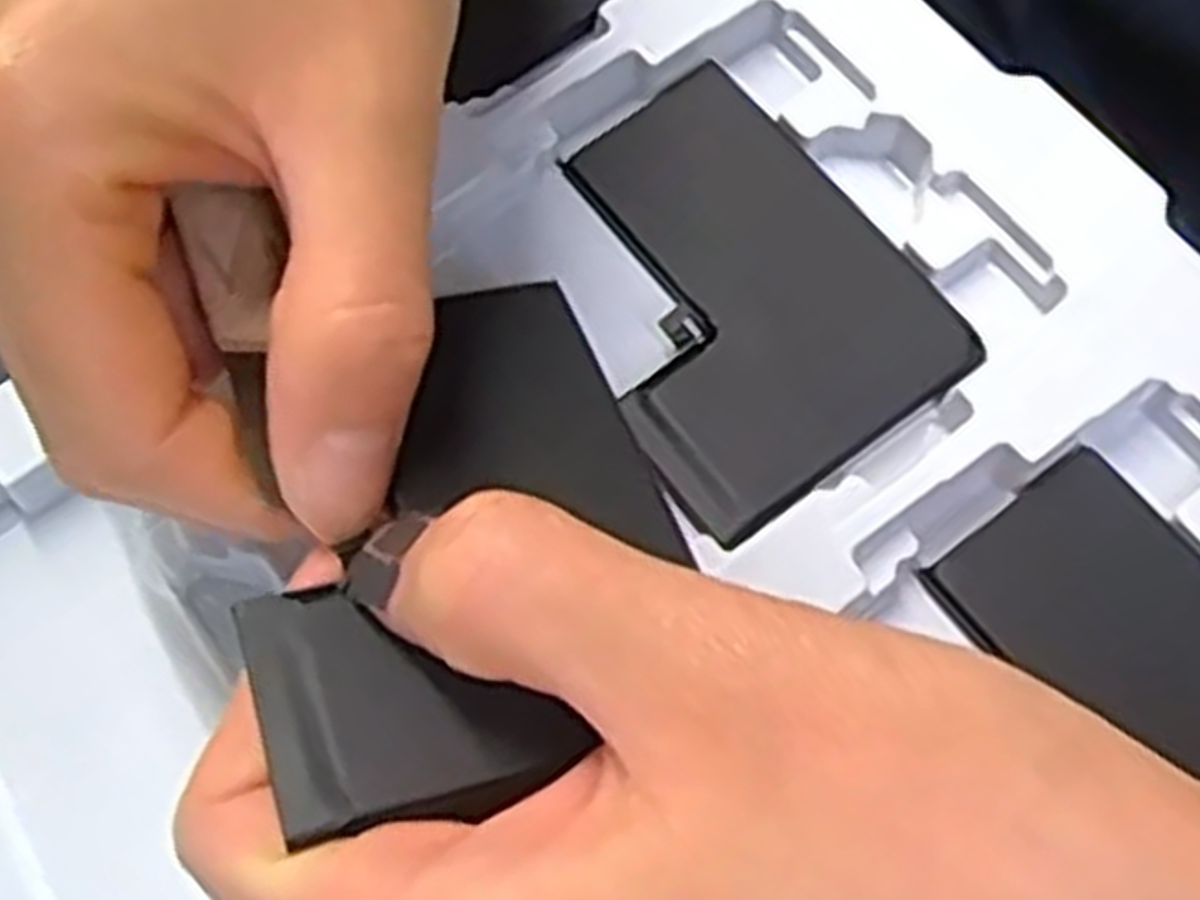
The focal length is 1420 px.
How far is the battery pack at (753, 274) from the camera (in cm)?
25.6
